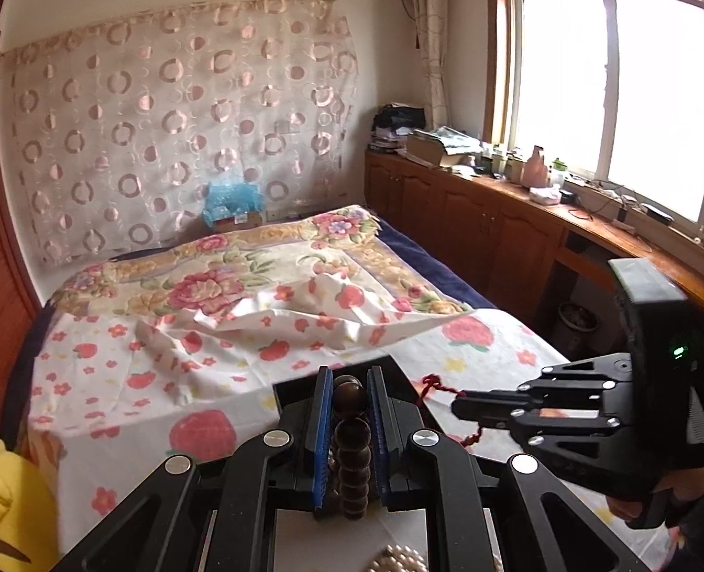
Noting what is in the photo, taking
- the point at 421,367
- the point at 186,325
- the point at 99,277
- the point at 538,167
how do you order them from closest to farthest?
the point at 421,367, the point at 186,325, the point at 99,277, the point at 538,167

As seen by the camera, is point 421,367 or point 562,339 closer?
point 421,367

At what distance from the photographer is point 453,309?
0.959 meters

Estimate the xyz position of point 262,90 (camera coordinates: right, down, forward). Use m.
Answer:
(-0.537, -1.187, 1.644)

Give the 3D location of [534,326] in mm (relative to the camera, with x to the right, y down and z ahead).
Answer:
(889, 192, 1387)

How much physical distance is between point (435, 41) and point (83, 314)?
2.342 meters

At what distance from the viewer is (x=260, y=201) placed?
191.9 centimetres

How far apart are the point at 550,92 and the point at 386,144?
3.799 ft

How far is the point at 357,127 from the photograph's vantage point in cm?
206.3

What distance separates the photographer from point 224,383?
0.594 meters

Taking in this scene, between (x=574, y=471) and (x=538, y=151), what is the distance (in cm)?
165.5

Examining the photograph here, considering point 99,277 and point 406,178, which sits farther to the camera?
point 406,178

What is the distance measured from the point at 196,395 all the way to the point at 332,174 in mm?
1862

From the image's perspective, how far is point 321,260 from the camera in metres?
1.201

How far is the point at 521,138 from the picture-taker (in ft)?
5.378

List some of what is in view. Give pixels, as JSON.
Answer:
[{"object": "yellow plush toy", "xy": [4, 516]}, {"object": "brown wooden bead bracelet", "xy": [351, 442]}]

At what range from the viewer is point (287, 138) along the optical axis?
6.135 feet

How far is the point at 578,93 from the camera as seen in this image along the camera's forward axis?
119.3 cm
